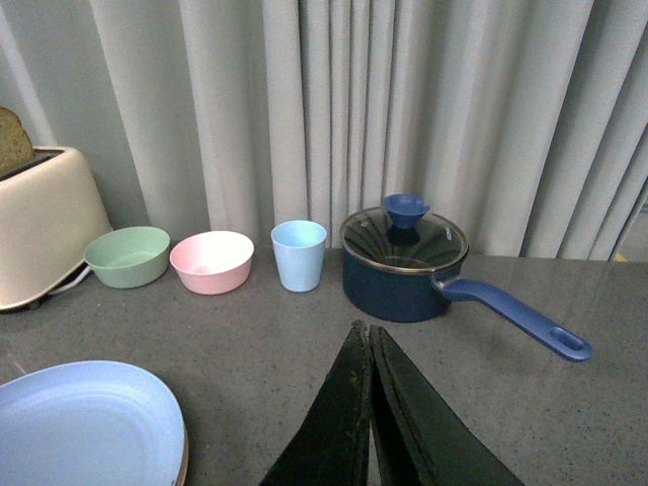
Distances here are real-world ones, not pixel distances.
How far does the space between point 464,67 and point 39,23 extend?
0.562 meters

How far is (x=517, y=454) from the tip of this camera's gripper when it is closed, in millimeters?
355

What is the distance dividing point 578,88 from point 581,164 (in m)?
0.103

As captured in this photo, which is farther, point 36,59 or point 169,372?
point 36,59

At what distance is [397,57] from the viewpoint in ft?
1.690

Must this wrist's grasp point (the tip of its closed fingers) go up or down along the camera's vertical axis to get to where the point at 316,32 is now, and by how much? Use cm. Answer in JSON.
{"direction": "up", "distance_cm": 28.9}

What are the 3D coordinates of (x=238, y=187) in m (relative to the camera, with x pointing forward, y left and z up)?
(0.625, 0.133, 0.093)

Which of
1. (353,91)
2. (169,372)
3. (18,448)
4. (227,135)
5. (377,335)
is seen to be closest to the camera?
(377,335)

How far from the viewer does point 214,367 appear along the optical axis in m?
0.449

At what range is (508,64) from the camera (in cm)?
53.9

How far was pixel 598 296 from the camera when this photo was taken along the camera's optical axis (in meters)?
0.572

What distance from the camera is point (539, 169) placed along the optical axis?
1.872ft

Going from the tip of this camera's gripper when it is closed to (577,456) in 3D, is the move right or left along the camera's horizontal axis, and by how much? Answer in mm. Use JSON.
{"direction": "right", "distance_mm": 223}

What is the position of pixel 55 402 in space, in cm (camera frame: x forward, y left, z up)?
(38.6, 26.0, -15.0)

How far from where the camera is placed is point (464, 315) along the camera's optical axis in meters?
0.533

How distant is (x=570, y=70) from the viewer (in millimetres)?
495

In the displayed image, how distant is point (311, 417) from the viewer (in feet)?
0.222

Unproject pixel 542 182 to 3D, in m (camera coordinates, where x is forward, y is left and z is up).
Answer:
(0.612, -0.333, 0.100)

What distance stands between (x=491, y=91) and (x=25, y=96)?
65.5cm

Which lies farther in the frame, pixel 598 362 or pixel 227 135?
pixel 227 135

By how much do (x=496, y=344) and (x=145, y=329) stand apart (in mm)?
432

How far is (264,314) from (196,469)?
21.3 centimetres

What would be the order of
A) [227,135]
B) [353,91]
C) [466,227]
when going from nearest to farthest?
[353,91]
[227,135]
[466,227]

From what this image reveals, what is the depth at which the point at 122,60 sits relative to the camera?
20.80 inches

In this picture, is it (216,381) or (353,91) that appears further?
(353,91)

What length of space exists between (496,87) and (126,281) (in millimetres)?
584

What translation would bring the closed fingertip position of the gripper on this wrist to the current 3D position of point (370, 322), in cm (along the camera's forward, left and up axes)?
(41.7, -5.1, -7.3)
